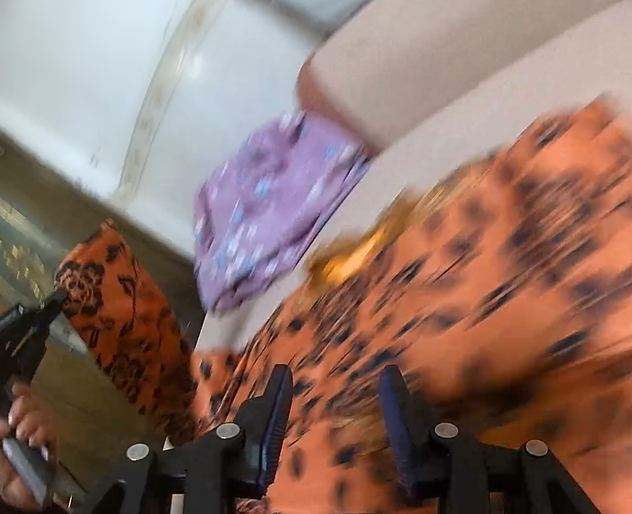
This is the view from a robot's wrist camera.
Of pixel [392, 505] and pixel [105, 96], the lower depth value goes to pixel [392, 505].
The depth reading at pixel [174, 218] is 121 centimeters.
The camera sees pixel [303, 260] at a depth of 47 centimeters.
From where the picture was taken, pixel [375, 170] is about 47 centimeters away.
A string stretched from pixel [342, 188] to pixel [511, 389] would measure 41 centimeters.
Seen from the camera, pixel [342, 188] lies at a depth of 49 centimeters.
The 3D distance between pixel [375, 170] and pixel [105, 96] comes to 103 centimeters.
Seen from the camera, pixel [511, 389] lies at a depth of 12 centimeters.
